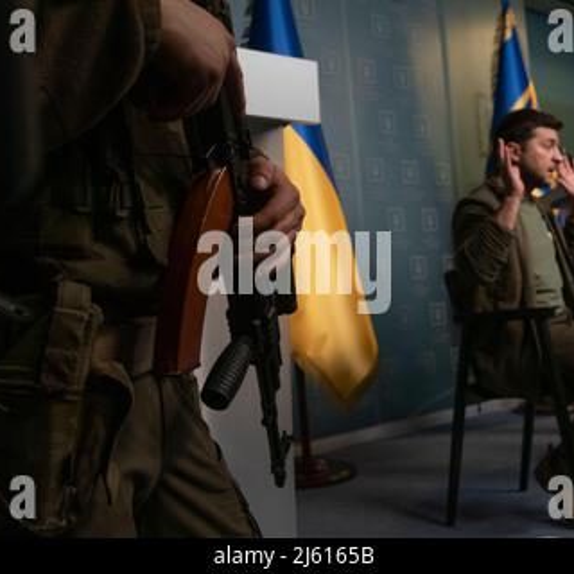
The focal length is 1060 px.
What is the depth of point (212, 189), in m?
1.716
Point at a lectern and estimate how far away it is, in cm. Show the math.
Location: (243, 415)
Endpoints: (264, 533), (275, 56)
Size in pixels = √((275 − 264)² + (533 − 56)²) = 477 px
True size ≈ 111.7 cm
Depth = focal length × true size ÷ size in pixels = 1060 × 111.7 ÷ 477 = 248.2 cm
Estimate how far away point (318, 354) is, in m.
3.717
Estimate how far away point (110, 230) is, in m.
1.688
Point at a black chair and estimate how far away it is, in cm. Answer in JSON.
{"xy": [546, 384], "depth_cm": 305.0}
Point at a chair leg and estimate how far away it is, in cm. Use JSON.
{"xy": [567, 433], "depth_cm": 290.3}
